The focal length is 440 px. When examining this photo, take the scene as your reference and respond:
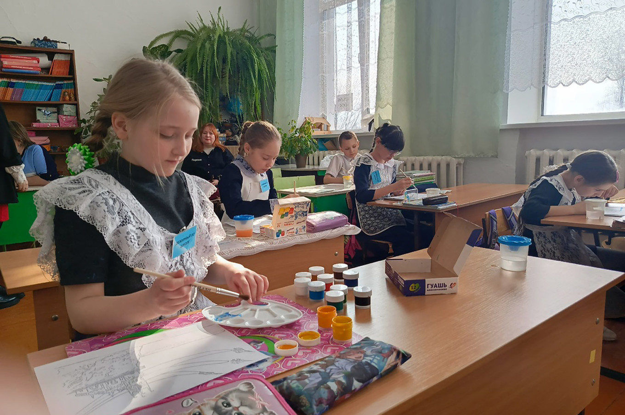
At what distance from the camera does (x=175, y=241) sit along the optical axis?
107 cm

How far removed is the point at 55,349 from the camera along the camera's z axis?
85cm

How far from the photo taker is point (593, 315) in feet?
4.10

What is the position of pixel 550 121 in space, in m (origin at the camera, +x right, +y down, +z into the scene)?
(2.01, -0.72, 3.71)

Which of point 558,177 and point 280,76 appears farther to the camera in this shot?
point 280,76

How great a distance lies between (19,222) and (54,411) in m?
3.81

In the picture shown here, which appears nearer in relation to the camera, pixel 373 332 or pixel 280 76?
pixel 373 332

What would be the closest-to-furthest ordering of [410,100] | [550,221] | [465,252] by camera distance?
1. [465,252]
2. [550,221]
3. [410,100]

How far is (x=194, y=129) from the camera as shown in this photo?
105 cm

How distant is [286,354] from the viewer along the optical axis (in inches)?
31.7

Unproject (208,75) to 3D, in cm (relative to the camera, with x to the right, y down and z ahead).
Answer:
(-132, -167, 556)

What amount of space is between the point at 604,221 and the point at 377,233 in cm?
145

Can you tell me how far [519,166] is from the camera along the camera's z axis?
4.02 m

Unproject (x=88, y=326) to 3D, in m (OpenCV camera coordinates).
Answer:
(-0.46, 0.25, 0.90)

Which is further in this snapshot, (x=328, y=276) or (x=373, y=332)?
(x=328, y=276)

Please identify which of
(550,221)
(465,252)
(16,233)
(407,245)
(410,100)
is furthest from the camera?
(410,100)

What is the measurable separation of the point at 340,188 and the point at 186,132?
2.82m

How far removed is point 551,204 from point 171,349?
7.20ft

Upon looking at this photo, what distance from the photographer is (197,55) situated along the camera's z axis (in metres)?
5.46

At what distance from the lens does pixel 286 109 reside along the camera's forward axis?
609cm

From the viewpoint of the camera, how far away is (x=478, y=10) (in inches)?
155

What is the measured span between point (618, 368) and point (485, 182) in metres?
2.49

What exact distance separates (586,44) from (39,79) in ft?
18.1
